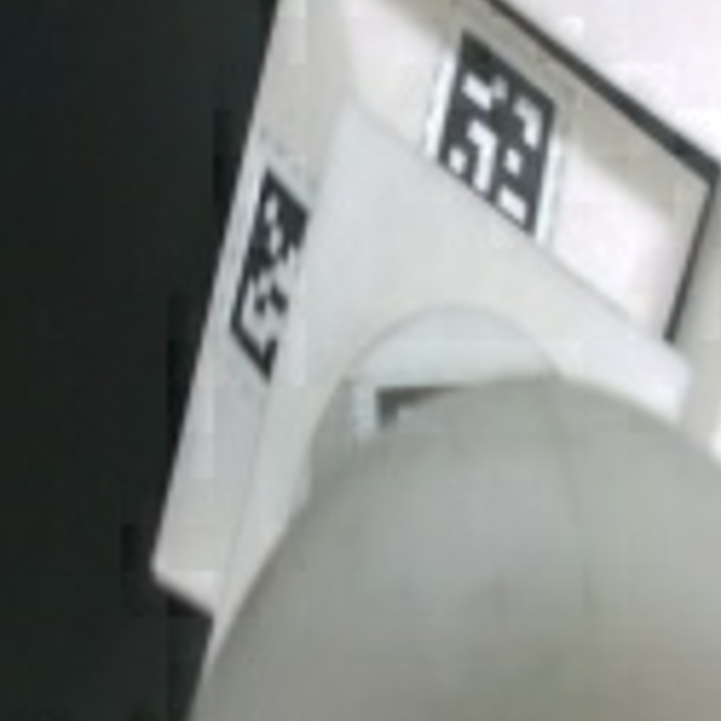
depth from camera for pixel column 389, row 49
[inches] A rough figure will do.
Around 7 inches.

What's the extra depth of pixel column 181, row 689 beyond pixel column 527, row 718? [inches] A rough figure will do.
Around 5 inches.

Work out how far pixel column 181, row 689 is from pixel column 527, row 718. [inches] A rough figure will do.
Around 6 inches.

